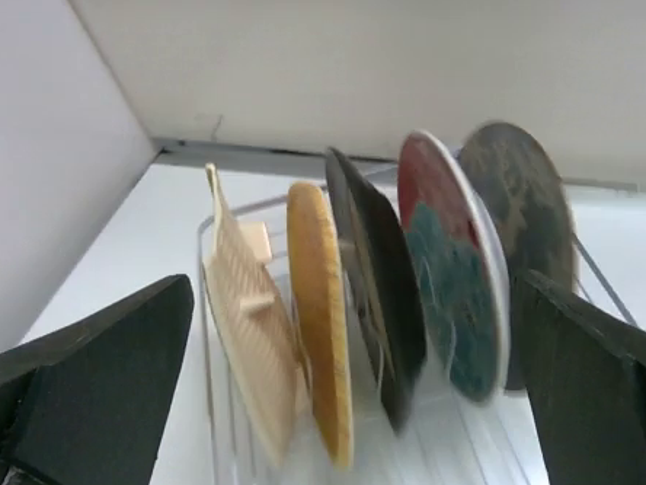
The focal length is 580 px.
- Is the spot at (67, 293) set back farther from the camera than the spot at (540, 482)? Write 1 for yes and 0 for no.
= 1
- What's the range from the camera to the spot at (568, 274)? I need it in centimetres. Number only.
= 35.0
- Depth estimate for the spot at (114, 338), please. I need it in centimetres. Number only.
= 11.1
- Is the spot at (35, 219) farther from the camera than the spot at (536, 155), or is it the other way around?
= spot at (35, 219)
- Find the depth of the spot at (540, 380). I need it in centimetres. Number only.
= 12.5
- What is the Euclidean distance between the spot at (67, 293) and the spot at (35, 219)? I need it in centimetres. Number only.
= 10.4
